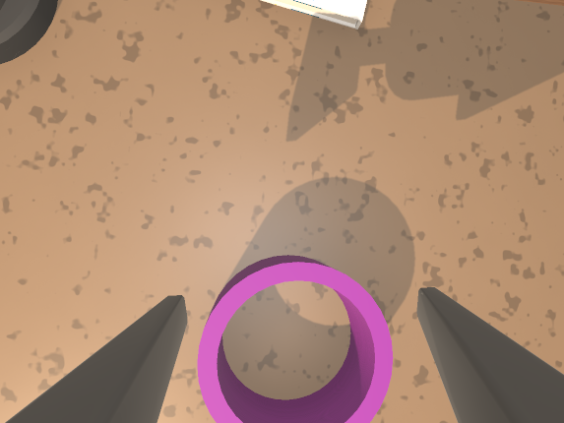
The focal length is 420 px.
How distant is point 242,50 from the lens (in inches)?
9.86

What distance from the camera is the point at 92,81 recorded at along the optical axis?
0.796 feet

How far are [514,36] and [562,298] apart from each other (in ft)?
0.56

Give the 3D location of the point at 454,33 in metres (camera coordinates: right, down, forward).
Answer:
(0.109, -0.112, 0.262)

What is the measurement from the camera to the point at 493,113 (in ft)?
0.86

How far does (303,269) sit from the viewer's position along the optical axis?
0.20 meters

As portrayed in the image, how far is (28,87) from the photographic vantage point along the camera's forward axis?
9.43 inches

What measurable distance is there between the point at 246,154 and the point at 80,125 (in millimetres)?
95

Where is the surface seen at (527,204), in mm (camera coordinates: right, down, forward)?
(156, -5, 263)

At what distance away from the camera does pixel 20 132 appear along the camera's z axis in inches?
9.38

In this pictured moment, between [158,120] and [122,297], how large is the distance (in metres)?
0.10

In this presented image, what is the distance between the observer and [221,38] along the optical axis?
0.819ft

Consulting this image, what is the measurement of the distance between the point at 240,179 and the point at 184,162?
0.110ft

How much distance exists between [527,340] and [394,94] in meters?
0.18

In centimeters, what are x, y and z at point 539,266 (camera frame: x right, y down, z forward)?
(16.4, 3.5, 26.2)

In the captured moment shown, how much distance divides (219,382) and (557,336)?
0.706 feet

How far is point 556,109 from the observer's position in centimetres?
26.7

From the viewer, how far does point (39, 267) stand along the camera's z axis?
0.24m
